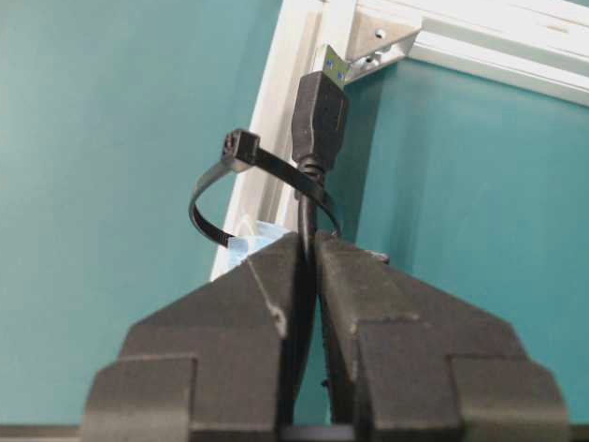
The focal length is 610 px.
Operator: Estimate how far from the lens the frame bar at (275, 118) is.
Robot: The camera is separated from the frame bar at (275, 118) by 23.0 centimeters.
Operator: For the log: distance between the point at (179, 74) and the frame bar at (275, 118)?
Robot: In the real scene, the point at (179, 74) and the frame bar at (275, 118) are separated by 5.3 centimeters, point to point.
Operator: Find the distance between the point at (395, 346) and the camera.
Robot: Along the camera's viewing axis, the point at (395, 346) is 8.8 centimeters out.
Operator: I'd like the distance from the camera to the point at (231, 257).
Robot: The point at (231, 257) is at a depth of 19.2 centimeters.
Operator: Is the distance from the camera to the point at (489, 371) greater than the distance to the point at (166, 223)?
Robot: No
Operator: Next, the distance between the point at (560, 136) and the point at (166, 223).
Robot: The actual distance between the point at (560, 136) and the point at (166, 223) is close to 17.5 centimeters.
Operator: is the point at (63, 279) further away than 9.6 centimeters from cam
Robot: Yes
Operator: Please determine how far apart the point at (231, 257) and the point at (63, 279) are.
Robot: The point at (231, 257) and the point at (63, 279) are 6.6 centimeters apart.
